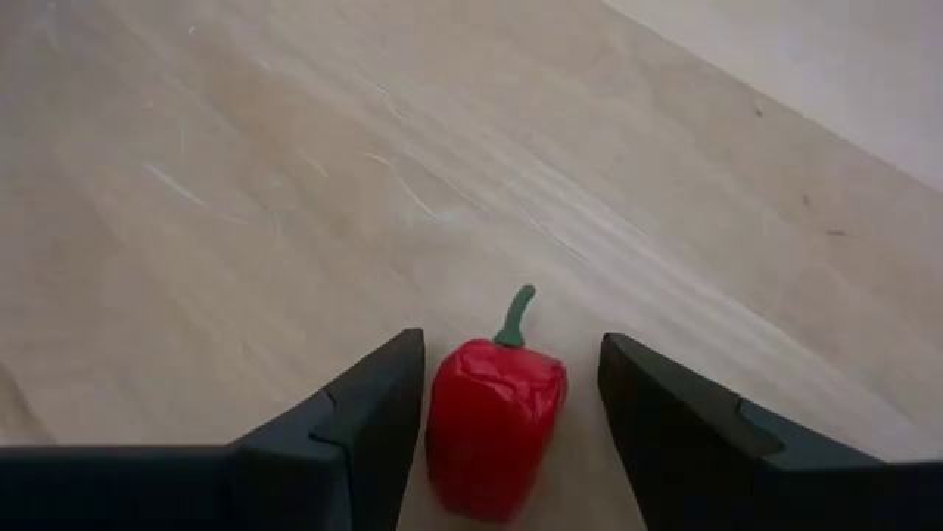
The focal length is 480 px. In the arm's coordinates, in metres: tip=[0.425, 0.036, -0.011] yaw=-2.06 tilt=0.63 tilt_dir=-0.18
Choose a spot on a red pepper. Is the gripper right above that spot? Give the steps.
Red pepper: at (498, 384)
Spot straight below the gripper: (519, 349)
Offset right in the picture: about -0.002 m
Offset up in the picture: about -0.008 m
Picture right, in the arm's axes = (cos(yaw), sin(yaw)) = (cos(-2.06), sin(-2.06)) = (-0.470, -0.883)
Picture up, in the arm's axes = (-sin(yaw), cos(yaw)) = (0.883, -0.470)
Move = offset right * picture right + offset up * picture up = -0.002 * (-0.470, -0.883) + (-0.008) * (0.883, -0.470) = (-0.006, 0.006) m
Goal = tip + move = (0.425, 0.036) + (-0.006, 0.006) = (0.419, 0.042) m
Distance to move = sqrt((-0.006)^2 + 0.006^2) = 0.008 m
Lined up (within 0.02 m)? 0.008 < 0.02, so yes
